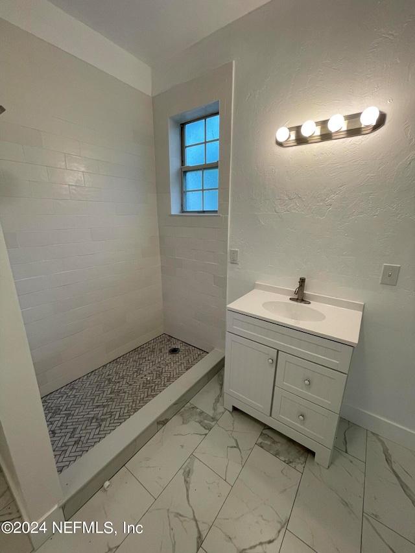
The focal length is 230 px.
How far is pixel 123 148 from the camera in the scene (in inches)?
79.1

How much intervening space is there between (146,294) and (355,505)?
2.17 m

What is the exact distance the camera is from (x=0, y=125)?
4.51 feet

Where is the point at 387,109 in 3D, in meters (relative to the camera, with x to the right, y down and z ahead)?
(0.96, -0.89, 1.20)

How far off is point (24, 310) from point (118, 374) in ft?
3.05

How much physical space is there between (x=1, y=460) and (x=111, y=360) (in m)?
1.07

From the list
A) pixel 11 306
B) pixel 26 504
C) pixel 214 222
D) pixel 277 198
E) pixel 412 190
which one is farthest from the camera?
pixel 214 222

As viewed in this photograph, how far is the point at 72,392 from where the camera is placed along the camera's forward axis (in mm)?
1845

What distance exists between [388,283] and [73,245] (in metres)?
2.22

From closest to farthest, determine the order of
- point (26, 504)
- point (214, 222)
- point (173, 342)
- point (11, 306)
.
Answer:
1. point (11, 306)
2. point (26, 504)
3. point (214, 222)
4. point (173, 342)

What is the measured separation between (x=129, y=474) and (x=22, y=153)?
2088 millimetres

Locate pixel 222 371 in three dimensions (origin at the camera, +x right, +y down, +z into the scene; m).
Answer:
(0.14, 0.91, 2.15)

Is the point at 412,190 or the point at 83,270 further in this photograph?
the point at 83,270

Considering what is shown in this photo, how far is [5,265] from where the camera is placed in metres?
0.74

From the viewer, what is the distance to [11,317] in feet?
2.57

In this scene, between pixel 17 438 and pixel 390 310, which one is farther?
pixel 390 310

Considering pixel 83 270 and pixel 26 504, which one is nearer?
pixel 26 504

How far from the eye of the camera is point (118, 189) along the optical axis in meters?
2.03

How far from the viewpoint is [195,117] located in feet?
6.78

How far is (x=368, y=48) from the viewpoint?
120 cm

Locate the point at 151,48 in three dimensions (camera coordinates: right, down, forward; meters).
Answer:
(-0.46, -1.87, 1.85)

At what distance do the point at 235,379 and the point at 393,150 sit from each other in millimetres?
1671

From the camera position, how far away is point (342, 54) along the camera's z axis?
1.27 metres
